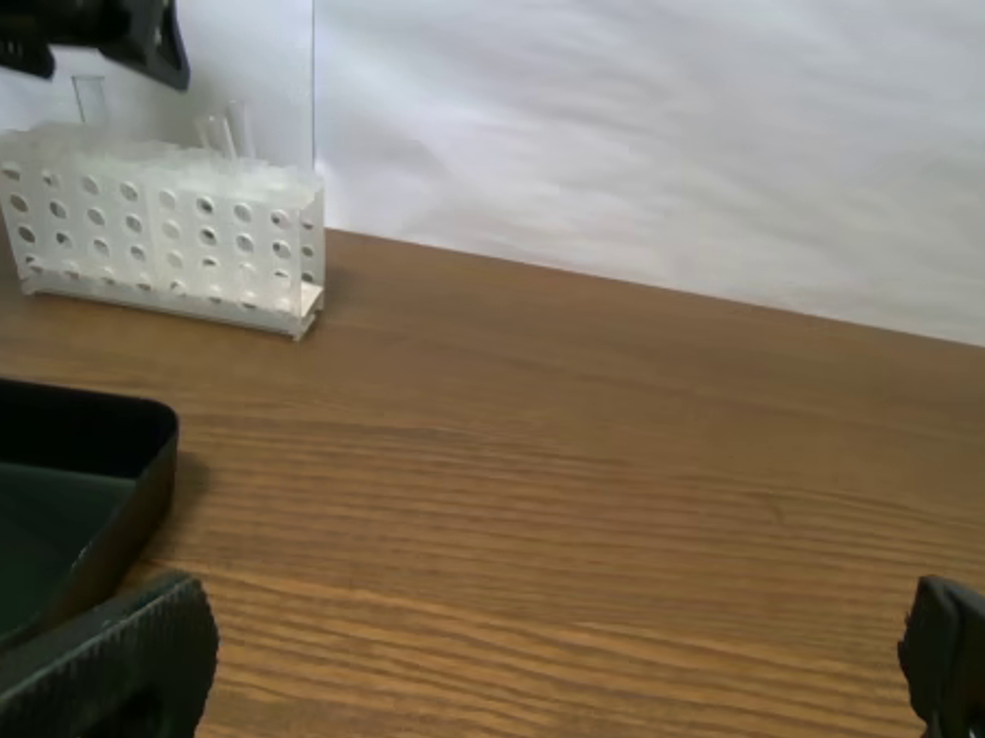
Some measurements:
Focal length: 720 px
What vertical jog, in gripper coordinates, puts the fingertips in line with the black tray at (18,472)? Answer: It's 10.7 centimetres down in the gripper's frame.
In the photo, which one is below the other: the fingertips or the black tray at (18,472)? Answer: In the photo, the fingertips are below the black tray at (18,472).
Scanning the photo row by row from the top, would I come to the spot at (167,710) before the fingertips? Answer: No.
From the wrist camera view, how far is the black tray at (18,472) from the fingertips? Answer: It measures 32.8 centimetres.
